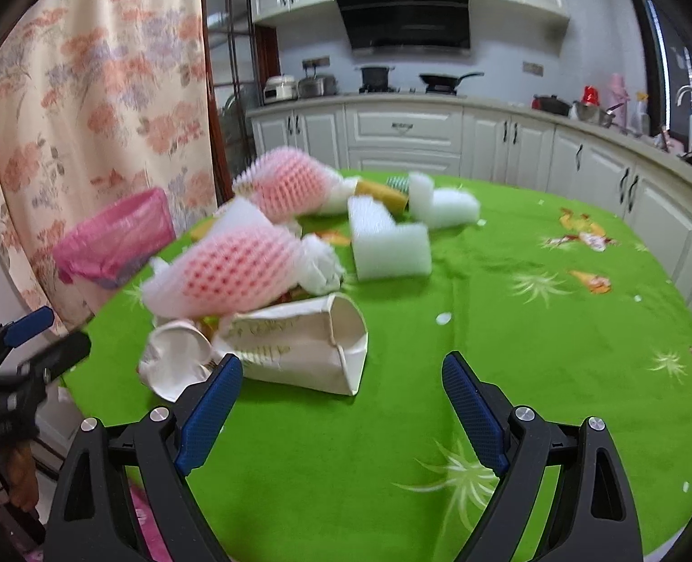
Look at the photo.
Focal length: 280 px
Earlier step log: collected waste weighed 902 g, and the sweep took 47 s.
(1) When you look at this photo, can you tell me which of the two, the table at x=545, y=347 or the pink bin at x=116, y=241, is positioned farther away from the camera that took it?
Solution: the pink bin
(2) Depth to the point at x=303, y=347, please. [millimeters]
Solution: around 171 millimetres
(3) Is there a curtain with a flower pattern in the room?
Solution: Yes, a floral curtain hangs on the left side.
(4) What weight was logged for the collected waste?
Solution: The collected waste was logged at 902 g.
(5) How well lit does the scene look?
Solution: Fairly bright and evenly lit
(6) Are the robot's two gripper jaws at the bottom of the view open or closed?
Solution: Open, with a gap between them
